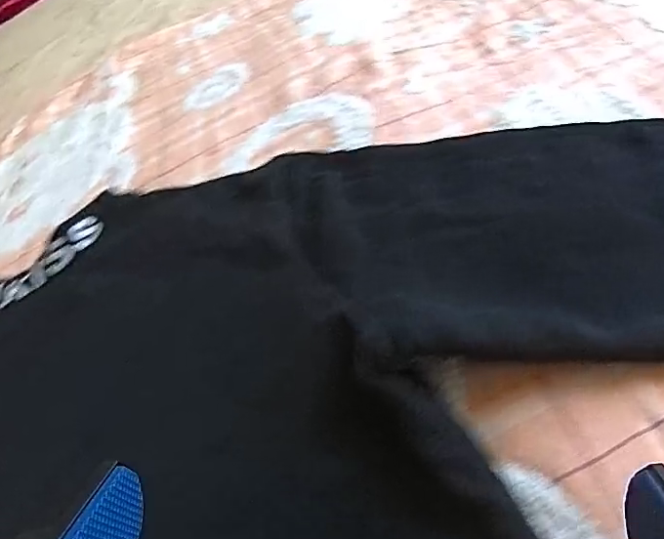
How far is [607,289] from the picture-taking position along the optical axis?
0.683 ft

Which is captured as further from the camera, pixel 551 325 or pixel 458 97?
pixel 458 97

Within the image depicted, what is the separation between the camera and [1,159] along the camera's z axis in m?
0.57

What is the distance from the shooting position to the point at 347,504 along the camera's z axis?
0.19 metres

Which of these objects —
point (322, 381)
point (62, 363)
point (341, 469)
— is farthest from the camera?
point (62, 363)

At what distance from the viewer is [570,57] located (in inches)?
13.24

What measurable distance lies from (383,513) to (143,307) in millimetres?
173

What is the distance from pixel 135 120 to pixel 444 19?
0.886ft

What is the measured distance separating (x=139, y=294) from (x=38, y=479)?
11.0 cm

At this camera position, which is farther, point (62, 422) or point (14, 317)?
point (14, 317)

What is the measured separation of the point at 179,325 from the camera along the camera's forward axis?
0.28 metres

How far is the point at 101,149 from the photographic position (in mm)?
476

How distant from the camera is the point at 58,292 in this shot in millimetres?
334

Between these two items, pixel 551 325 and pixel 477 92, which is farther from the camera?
pixel 477 92

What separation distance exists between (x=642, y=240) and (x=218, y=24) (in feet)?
1.71

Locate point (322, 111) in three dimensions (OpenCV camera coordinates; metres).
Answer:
(-0.007, -0.102, 0.380)

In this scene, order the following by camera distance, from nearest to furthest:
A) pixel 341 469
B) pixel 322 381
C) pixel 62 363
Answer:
pixel 341 469
pixel 322 381
pixel 62 363

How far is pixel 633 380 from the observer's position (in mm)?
188

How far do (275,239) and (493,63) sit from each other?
0.19m

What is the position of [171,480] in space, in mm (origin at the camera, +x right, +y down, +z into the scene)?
(-65, 83, 222)

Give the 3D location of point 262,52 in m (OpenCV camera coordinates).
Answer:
(-0.063, -0.188, 0.495)

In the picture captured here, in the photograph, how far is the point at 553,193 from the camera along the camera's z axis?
25.0cm

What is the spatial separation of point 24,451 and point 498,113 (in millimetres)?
308
